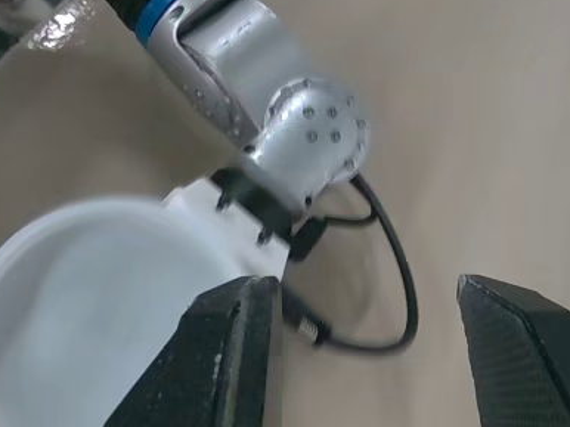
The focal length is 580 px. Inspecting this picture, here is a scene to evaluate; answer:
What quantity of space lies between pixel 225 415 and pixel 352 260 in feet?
0.949

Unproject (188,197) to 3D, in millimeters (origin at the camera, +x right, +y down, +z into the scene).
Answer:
(-36, -6, 218)

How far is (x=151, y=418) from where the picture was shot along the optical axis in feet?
0.205

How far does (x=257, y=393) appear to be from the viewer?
0.065m

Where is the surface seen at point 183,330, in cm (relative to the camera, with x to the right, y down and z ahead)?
(-1.3, 1.5, 7.4)

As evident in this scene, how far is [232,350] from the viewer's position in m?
0.070

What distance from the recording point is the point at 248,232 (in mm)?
229

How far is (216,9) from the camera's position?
277 mm

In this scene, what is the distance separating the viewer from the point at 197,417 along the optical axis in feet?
0.200

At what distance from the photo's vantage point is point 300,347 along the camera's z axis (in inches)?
12.31

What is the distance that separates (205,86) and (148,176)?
7.3 cm

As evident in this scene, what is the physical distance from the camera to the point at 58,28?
0.352m

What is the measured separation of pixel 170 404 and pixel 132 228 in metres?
0.105

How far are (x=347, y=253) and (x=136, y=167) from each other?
132mm

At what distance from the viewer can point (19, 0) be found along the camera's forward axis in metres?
1.063

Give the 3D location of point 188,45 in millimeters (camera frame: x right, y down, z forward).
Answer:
(-45, -78, 274)
